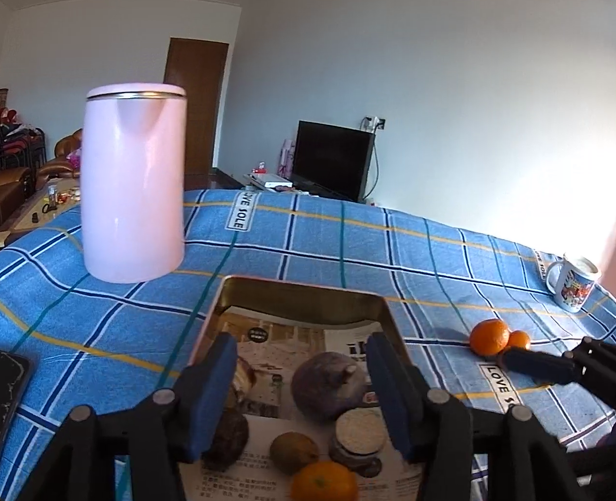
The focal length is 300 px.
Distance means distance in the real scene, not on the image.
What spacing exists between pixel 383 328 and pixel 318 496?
17.1 centimetres

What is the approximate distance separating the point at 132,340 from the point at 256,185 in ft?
7.276

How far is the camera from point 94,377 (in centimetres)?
16.4

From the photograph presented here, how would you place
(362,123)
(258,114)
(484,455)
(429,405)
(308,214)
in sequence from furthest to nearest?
(258,114)
(362,123)
(308,214)
(484,455)
(429,405)

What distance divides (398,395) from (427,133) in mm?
1653

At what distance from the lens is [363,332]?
0.892 ft

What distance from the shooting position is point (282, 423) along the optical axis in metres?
0.176

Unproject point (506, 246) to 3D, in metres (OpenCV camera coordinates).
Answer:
(0.404, -0.012, 0.509)

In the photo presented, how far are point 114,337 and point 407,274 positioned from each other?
380 millimetres

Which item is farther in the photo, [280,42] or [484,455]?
[280,42]

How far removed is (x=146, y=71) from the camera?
3.046 metres

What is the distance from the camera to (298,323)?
280 millimetres

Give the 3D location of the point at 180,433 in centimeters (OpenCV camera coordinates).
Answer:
(-3.4, 4.9, 6.4)

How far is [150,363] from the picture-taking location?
0.194 meters

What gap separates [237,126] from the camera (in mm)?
3573

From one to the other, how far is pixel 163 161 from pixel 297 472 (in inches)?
11.82

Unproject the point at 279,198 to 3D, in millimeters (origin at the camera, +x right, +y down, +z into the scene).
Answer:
(-45, -84, 475)

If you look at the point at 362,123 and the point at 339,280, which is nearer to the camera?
the point at 339,280

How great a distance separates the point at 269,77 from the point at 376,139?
1778 mm

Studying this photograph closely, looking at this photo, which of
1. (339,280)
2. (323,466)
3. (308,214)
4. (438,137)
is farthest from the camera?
(438,137)

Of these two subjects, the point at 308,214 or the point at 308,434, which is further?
the point at 308,214

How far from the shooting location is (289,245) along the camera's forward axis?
424 millimetres

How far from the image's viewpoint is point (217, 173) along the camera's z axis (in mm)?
4248
